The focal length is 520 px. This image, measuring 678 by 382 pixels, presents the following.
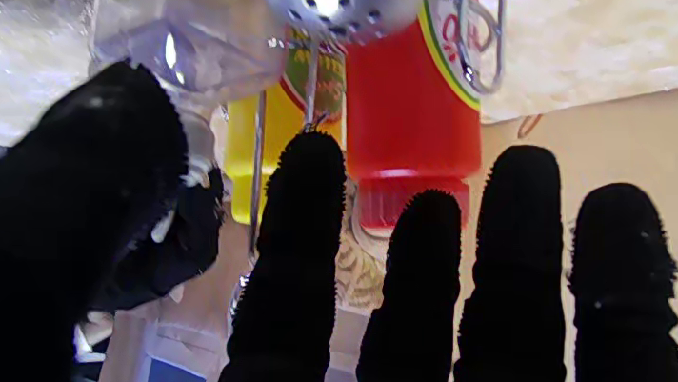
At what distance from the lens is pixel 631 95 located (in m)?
0.393

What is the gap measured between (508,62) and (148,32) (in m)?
0.282

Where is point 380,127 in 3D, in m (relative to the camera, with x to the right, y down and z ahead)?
(0.012, -0.018, 0.150)

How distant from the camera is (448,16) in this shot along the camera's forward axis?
0.511ft

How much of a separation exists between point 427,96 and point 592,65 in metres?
0.254

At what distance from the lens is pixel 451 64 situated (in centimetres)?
15.3

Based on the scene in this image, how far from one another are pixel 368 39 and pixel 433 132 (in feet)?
0.112

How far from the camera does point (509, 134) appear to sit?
48.5 cm

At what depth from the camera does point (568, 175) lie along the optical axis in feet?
1.430

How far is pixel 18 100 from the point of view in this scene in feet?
1.809

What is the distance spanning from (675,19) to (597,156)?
15.5 centimetres

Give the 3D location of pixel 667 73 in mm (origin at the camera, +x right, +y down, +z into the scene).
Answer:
(222, -79, 348)

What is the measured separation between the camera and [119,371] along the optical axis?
96.4cm

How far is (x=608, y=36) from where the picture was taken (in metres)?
0.310

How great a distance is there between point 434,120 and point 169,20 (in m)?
0.074

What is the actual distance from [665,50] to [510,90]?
0.109 m

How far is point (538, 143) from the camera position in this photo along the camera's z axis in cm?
46.1

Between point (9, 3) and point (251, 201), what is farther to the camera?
point (9, 3)

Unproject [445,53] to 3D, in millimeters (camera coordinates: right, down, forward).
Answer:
(31, -40, 153)
